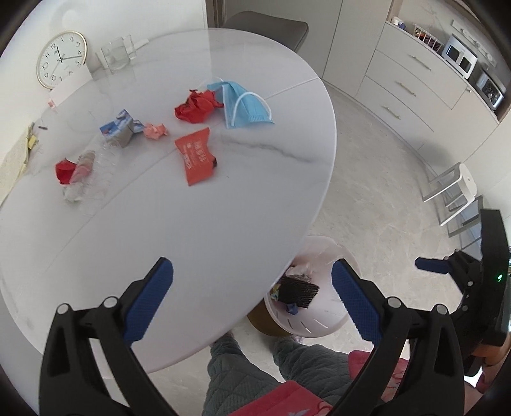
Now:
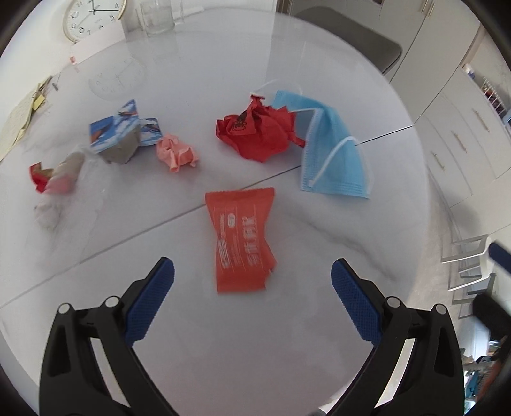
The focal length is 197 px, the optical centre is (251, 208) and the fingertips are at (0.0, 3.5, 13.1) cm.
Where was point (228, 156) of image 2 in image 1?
[185, 125]
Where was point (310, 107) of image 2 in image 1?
[221, 85]
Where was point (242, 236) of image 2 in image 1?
[195, 149]
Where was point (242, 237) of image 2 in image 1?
[195, 150]
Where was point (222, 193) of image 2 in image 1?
[182, 137]
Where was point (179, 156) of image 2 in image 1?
[157, 127]
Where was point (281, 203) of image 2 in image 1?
[217, 137]
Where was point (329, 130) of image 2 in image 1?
[235, 93]
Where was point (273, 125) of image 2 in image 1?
[203, 101]
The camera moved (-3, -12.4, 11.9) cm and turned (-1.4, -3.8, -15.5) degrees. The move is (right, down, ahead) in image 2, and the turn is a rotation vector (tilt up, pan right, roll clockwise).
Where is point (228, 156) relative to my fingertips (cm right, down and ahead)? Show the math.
Match in image 1: (185, 125)
Lens distortion: too large to triangulate
Estimated depth ≈ 19.2 cm
Right of the camera ≈ -2.3 cm
Down from the camera ≈ -5.3 cm
Offset = (right, down, depth) - fingertips = (-2.3, -5.3, 19.2) - (0.0, 3.5, 13.1) = (-2.3, -8.8, 6.1) cm
Would closing now pinch that exact spot? no
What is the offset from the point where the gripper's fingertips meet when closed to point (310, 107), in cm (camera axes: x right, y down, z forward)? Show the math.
Match in image 1: (221, 85)
Lens distortion: too large to triangulate
Estimated depth ≈ 16.1 cm
Right of the camera ≈ 5.5 cm
Down from the camera ≈ -9.4 cm
Offset = (right, down, depth) - fingertips = (5.5, -9.4, 16.1) - (0.0, 3.5, 13.1) = (5.5, -12.9, 3.0) cm
Would closing now pinch that exact spot? no
